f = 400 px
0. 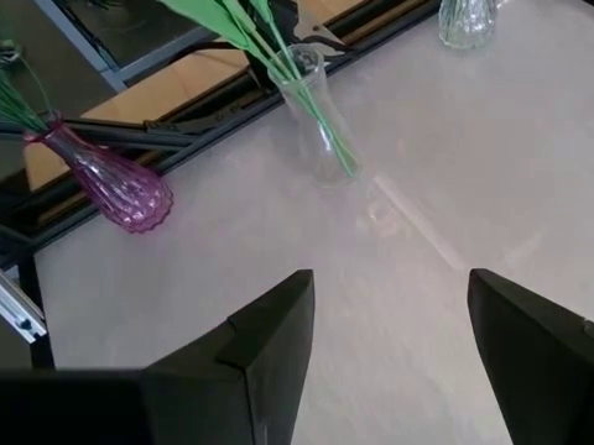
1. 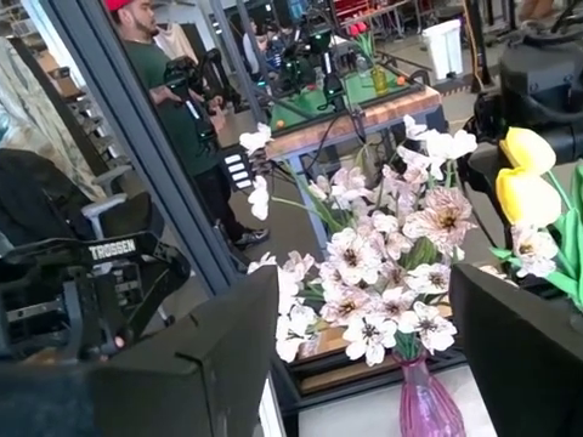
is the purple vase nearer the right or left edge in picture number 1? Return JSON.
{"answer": "right"}
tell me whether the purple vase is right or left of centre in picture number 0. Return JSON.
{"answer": "left"}
